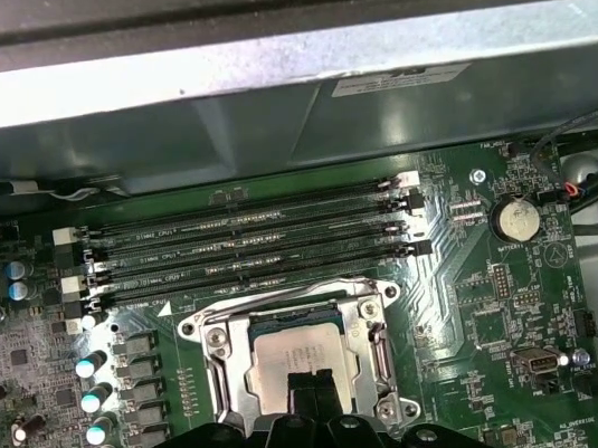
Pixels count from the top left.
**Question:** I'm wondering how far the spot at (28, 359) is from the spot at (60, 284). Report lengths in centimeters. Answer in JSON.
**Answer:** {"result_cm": 3.6}

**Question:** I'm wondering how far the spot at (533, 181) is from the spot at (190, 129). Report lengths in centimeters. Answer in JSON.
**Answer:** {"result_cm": 17.6}

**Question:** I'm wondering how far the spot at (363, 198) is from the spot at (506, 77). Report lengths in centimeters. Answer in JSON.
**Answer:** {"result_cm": 9.7}

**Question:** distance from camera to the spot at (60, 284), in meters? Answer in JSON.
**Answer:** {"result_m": 0.193}

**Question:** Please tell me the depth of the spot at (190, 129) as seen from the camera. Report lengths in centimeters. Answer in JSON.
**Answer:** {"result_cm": 11.7}

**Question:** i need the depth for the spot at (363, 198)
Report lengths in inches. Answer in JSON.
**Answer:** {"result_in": 8.1}

